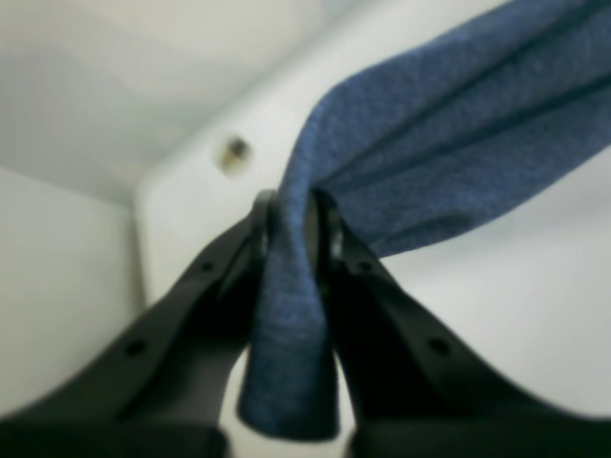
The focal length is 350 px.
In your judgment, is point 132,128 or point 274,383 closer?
point 274,383

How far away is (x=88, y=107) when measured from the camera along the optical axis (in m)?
0.55

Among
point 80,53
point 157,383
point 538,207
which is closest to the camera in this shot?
point 157,383

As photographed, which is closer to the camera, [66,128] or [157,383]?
[157,383]

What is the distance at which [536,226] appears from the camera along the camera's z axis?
0.30 m

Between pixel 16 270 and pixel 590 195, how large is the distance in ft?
2.44

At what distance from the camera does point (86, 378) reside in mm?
54

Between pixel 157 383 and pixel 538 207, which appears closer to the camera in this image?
pixel 157 383

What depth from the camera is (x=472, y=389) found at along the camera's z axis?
5.5 centimetres

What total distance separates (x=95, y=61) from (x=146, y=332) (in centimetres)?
57.7

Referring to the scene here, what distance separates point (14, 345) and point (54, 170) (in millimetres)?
319

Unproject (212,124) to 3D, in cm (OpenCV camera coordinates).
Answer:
(-17.0, -18.9, 62.1)

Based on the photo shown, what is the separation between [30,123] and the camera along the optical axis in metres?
0.54

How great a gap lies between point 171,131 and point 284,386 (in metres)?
0.64

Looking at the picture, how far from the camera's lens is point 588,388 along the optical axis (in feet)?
0.84

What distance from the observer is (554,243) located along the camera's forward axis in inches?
11.54

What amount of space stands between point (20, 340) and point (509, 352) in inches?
25.11

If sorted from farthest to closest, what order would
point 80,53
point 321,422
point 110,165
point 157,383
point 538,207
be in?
point 110,165, point 80,53, point 538,207, point 321,422, point 157,383

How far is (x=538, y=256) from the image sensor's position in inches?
11.68

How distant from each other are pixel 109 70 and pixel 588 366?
0.66 metres

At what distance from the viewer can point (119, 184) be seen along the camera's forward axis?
0.71 m

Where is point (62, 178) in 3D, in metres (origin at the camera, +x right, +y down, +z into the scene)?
(-0.472, -0.098, 0.650)

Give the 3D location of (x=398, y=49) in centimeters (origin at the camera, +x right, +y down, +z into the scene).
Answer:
(11.6, -22.7, 44.3)
